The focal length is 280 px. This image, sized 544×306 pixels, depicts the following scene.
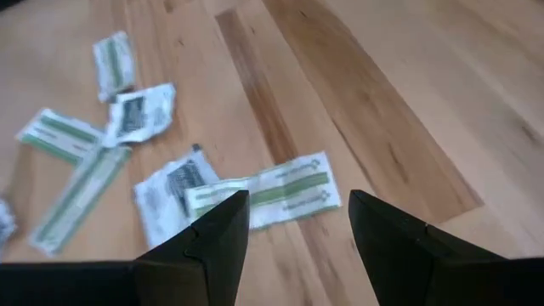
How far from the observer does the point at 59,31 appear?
311mm

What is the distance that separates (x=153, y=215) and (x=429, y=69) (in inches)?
7.77

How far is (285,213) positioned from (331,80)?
0.095 m

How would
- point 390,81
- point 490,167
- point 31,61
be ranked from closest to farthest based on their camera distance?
point 490,167, point 390,81, point 31,61

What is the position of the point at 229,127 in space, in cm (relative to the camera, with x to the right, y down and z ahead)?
(-3.3, -1.8, 19.1)

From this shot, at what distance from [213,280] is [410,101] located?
15.2 cm

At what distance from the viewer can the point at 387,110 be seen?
167mm

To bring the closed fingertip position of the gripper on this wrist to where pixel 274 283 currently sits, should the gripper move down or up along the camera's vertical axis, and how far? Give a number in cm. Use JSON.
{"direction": "down", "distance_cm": 4.8}

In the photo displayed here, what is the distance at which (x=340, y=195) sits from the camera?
151 mm

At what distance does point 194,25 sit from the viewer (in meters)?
0.252

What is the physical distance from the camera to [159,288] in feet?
0.132

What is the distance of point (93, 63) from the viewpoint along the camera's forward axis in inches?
10.49

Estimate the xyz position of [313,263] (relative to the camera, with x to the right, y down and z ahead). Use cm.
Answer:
(1.8, 5.6, 14.0)

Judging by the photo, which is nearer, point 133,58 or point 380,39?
point 380,39

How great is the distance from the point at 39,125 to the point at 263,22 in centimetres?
21.5

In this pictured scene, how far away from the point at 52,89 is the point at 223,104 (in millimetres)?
193

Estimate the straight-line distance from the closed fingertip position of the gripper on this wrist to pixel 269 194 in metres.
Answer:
0.055

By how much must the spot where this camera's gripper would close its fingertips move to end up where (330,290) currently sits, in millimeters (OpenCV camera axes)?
(15, 48, 24)

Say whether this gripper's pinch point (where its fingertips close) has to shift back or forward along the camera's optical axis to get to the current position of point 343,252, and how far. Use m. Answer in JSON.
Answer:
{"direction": "forward", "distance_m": 0.030}

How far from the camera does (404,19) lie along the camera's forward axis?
0.193 m

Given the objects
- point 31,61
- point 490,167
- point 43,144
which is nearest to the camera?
point 490,167

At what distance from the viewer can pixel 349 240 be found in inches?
5.53

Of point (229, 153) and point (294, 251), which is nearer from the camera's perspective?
point (294, 251)

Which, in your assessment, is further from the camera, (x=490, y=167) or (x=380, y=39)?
(x=380, y=39)

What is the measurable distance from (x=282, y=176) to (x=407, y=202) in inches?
2.72

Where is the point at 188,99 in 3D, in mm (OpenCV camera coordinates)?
(-69, -41, 212)

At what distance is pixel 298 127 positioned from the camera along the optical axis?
0.177 m
